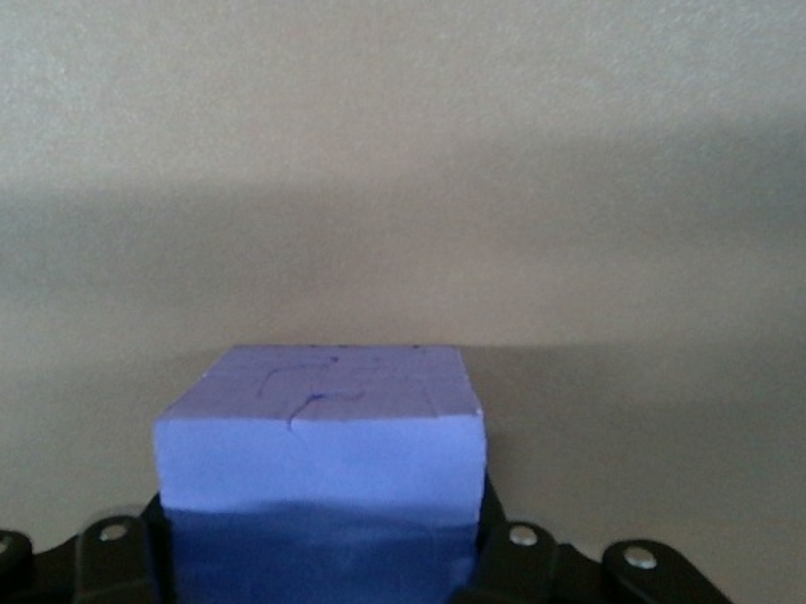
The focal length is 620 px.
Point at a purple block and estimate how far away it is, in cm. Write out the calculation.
Pixel: (322, 467)
Endpoints: (161, 490), (481, 490)
Span in the image = 481 - 161 = 320 px
Physical span ~ 6.0 cm
Distance from the camera = focal length * physical span / span in the image = 620 * 6.0 / 320 = 11.6 cm
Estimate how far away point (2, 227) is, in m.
0.165
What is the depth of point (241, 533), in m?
0.116
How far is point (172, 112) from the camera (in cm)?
15.6
